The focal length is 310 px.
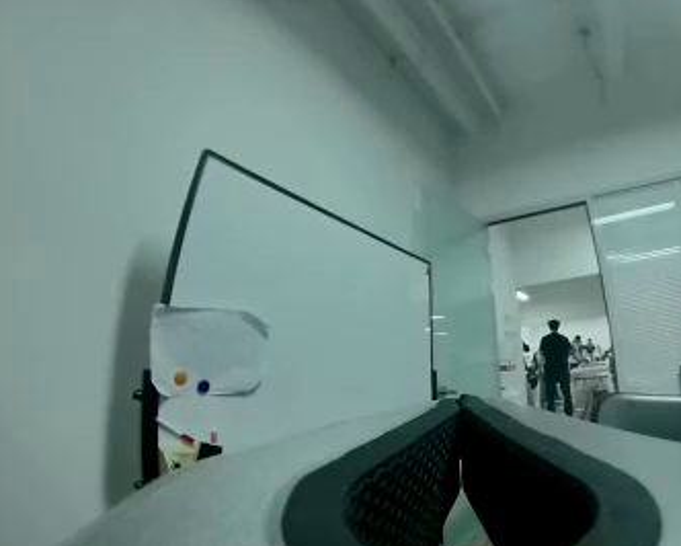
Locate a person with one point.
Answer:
[554, 362]

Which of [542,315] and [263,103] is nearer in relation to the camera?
[263,103]

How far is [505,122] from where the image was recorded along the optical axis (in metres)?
2.581

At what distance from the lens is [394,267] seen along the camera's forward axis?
1.441 meters

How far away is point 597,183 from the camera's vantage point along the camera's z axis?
180.8 centimetres

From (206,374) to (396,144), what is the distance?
208.4cm

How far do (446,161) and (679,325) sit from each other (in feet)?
8.304

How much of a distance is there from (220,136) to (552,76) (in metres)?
2.915

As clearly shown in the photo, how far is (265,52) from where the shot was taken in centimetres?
149.0

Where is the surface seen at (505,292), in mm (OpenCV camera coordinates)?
(1381, 190, 2378)

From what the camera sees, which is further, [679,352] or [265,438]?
[679,352]

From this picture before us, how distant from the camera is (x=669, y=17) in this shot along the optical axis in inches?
40.69

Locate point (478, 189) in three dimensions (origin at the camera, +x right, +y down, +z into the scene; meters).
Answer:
(1.275, -0.793, 2.646)

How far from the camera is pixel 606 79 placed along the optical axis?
176.8 cm

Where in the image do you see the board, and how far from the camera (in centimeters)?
(304, 304), 105.5 centimeters

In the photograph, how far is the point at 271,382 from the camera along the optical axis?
0.922 m

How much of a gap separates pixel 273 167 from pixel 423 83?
200.9 cm

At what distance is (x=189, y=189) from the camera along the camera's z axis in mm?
849
